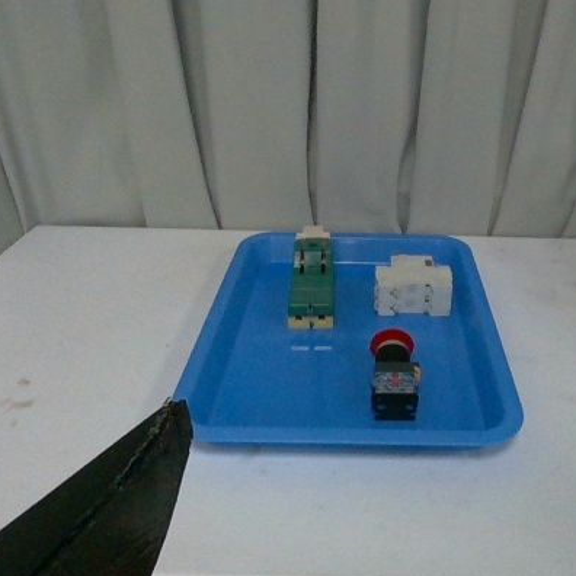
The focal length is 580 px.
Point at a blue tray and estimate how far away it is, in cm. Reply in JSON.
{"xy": [262, 381], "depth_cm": 49.7}
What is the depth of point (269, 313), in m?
0.58
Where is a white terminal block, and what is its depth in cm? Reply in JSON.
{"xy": [416, 285], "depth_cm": 57.4}
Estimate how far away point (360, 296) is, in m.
0.62
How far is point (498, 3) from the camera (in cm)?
57.8
